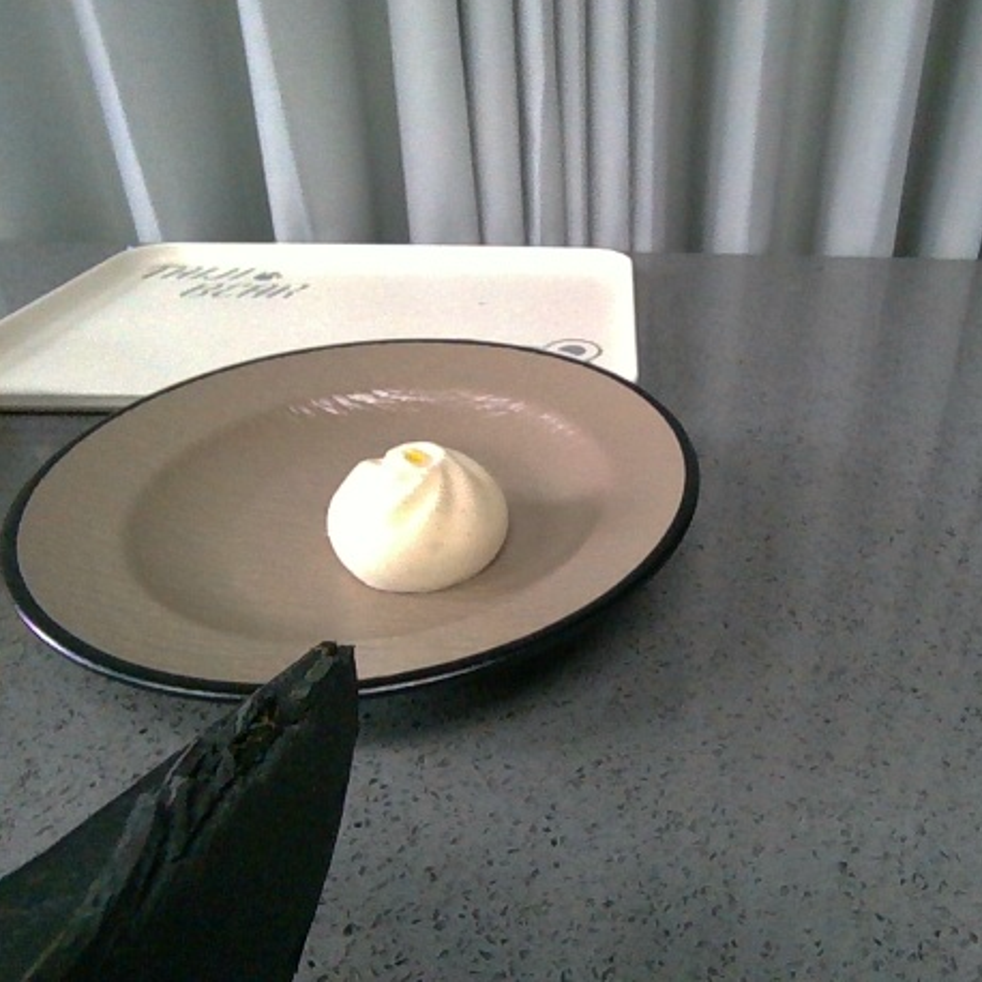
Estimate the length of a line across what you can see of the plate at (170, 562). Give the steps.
True size ≈ 20.9 cm
Opposite edges: (5, 530), (693, 505)
Size in the image = √((693 - 5)² + (530 - 505)²) = 688 px
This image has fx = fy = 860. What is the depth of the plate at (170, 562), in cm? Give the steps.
Depth = focal length × true size / size in the image = 860 × 20.9 / 688 = 26.1 cm
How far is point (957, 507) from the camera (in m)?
0.372
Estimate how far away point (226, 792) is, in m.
0.072
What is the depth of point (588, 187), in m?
0.689
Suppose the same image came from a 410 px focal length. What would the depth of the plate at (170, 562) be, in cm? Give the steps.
Depth = focal length × true size / size in the image = 410 × 20.9 / 688 = 12.5 cm
